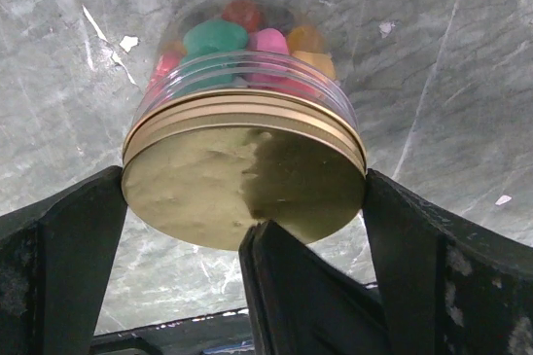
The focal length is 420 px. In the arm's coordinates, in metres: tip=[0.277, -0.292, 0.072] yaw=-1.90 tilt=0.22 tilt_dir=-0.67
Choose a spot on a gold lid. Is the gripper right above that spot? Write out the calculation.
Gold lid: pixel (242, 157)
Spot straight below the gripper: (243, 175)
Error right in the picture: about 0.000 m
Error up in the picture: about 0.020 m
Picture right, in the arm's axes = (cos(yaw), sin(yaw)) = (cos(-1.90), sin(-1.90)) = (-0.323, -0.946)
Picture up, in the arm's axes = (-sin(yaw), cos(yaw)) = (0.946, -0.323)
Move = error right * picture right + error up * picture up = 0.000 * (-0.323, -0.946) + 0.020 * (0.946, -0.323) = (0.019, -0.006) m
Goal = tip + move = (0.277, -0.292) + (0.019, -0.006) = (0.296, -0.298) m
Distance to move = sqrt(0.019^2 + (-0.006)^2) = 0.01992 m
Lined up (within 0.02 m)? 0.01992 < 0.02, so yes
